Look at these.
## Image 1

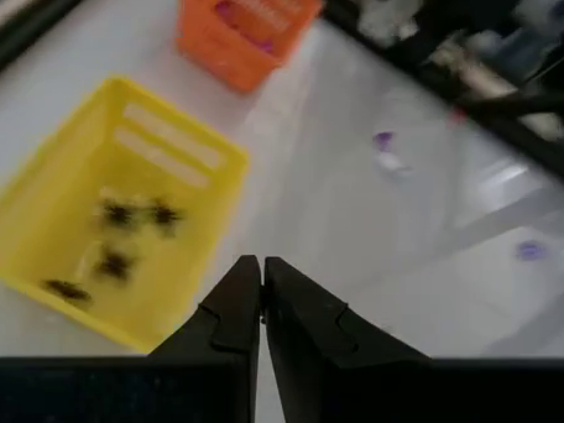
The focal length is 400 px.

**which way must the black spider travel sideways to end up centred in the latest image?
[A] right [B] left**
A

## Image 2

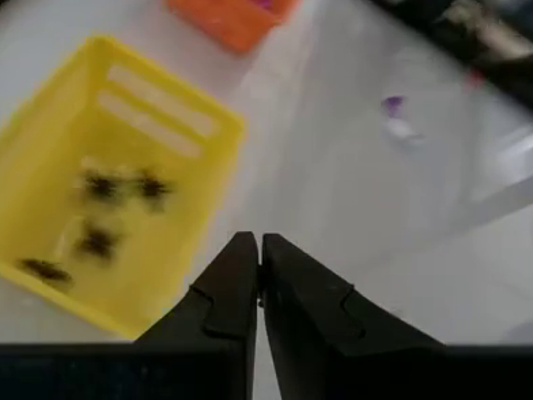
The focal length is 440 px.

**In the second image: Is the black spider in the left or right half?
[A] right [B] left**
B

